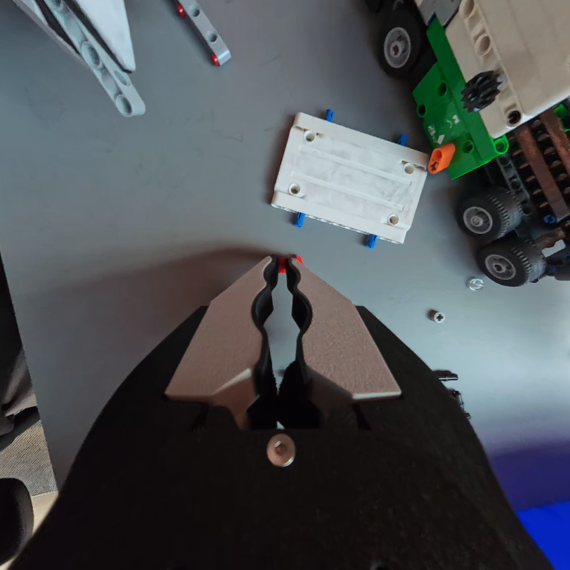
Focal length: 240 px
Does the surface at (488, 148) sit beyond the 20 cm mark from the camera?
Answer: no
